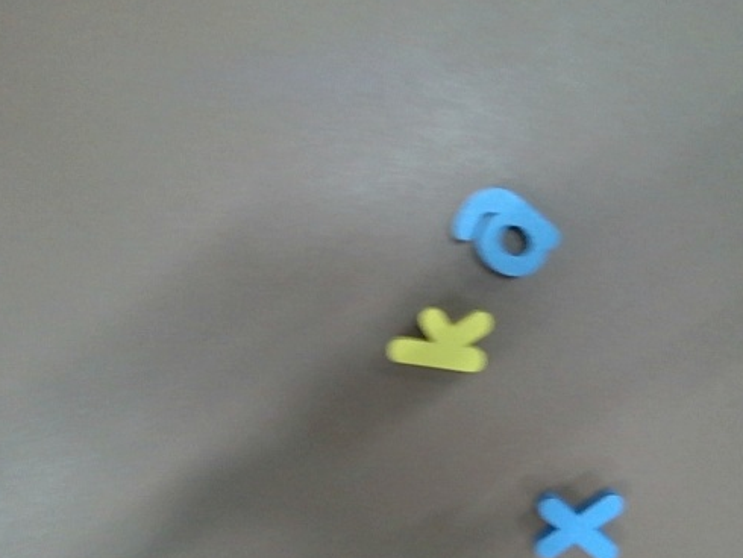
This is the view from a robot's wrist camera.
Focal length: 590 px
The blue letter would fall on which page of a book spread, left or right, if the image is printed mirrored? Left
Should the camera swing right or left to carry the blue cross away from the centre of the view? Left
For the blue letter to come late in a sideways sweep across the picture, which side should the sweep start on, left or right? Left
